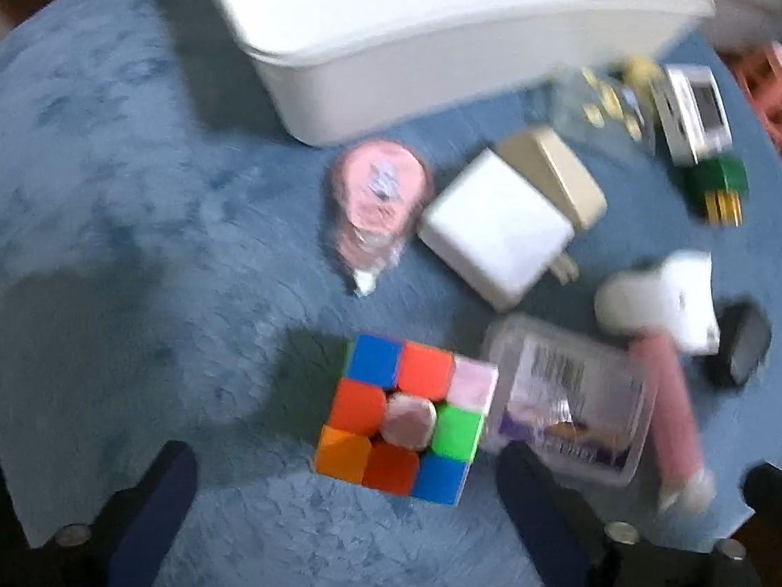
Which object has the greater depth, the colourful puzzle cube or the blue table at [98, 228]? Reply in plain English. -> It would be the blue table.
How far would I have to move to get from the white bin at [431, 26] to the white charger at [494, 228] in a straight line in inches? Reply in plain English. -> About 3.6 in, straight-line.
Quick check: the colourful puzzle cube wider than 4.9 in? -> No.
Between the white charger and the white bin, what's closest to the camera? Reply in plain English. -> Should be the white bin.
